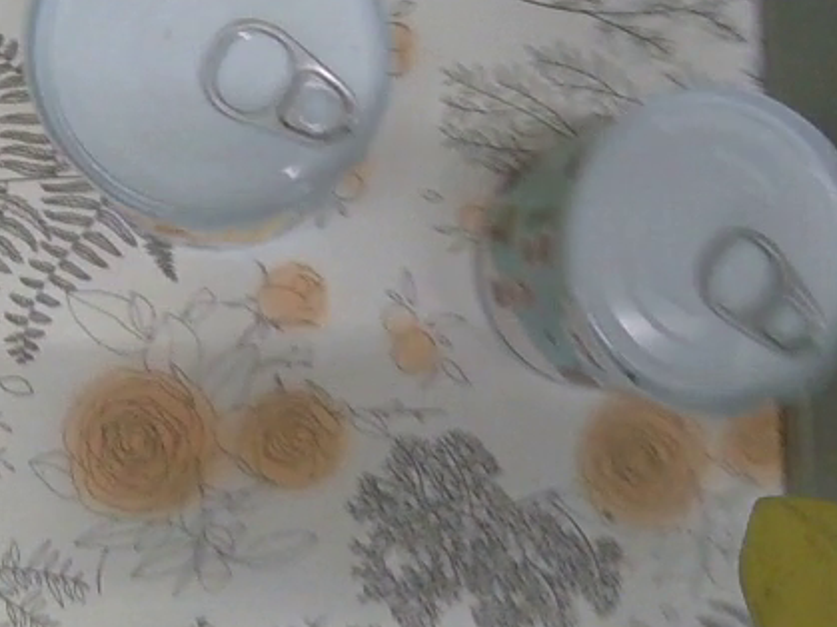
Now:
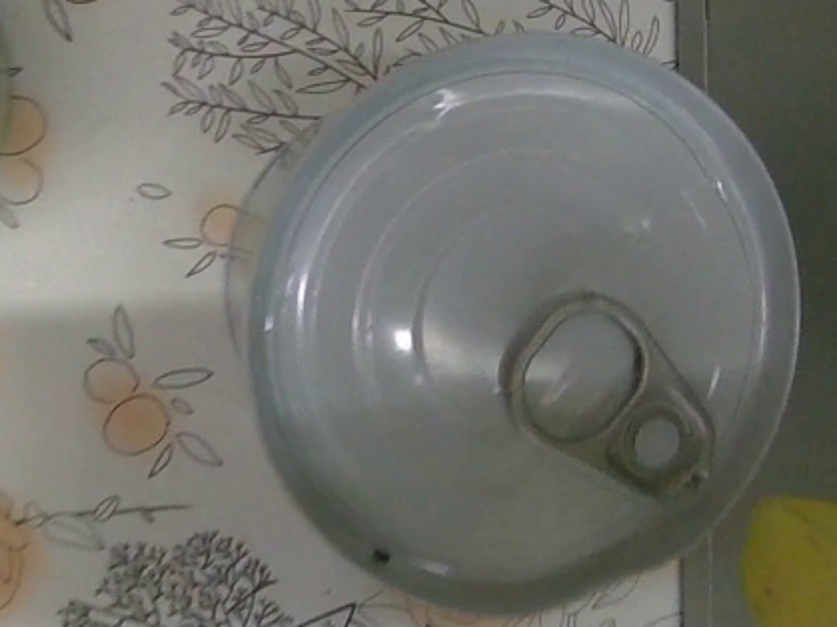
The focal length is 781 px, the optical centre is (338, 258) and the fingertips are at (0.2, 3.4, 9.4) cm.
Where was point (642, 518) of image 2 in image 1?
[778, 365]
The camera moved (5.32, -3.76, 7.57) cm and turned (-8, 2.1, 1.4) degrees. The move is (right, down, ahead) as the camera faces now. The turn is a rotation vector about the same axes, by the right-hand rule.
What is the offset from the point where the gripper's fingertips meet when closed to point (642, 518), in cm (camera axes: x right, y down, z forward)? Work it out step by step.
Match in image 1: (778, 365)
Lens distortion: small
With the camera's turn undone = (778, 365) rotated by (8, -2.1, -1.4) degrees = (739, 244)
Parallax in y = 244 - 518 = -274 px
Pixels from centre = 244 - 258 = -14 px
Depth = (focal length * move down - pixels from centre * move ahead) / parallax = (781 * (-3.76) - (-14) * 7.57) / (-274) = (-2936.56 - (-105.98)) / (-274) = -2830.58 / (-274) = 10.3 cm
Right of the camera = (x - centre x) * depth / focal length = (642 - 338) * 10.3 / 781 = 4.0 cm
Down from the camera = (y - centre y) * depth / focal length = (518 - 258) * 10.3 / 781 = 3.4 cm
Offset = (right, down, depth) - fingertips = (4.0, 3.4, 10.3) - (0.2, 3.4, 9.4) = (3.8, 0.0, 0.9) cm
Would closing now pinch that exact spot? maybe
